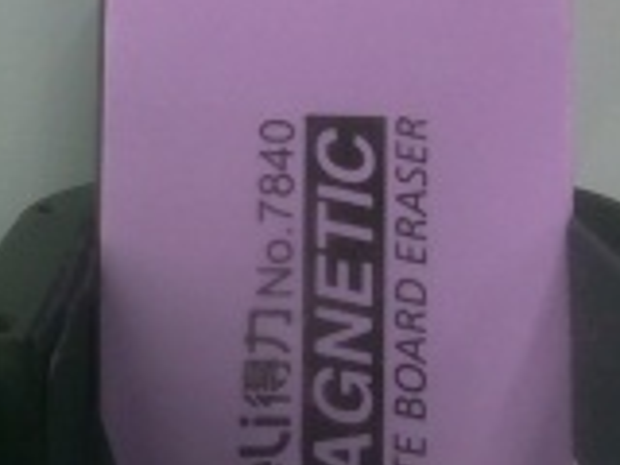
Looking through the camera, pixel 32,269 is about 7.7 centimeters away.
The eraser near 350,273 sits 8.7 centimeters from the camera.
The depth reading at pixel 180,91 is 8.6 centimeters.
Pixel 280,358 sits 8.6 centimeters from the camera.
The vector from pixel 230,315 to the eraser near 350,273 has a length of 1.3 centimeters.
